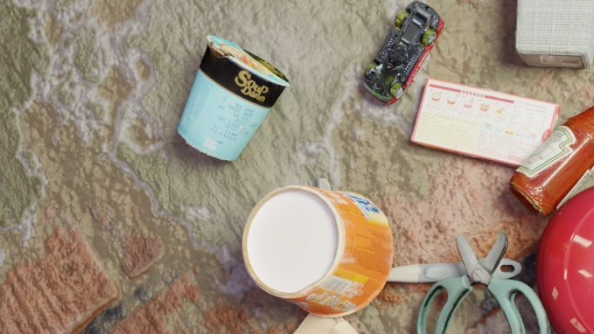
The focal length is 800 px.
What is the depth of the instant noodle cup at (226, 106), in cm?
96.5
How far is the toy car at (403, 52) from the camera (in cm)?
93.2
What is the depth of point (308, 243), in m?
0.833
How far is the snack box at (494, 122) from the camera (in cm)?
91.4
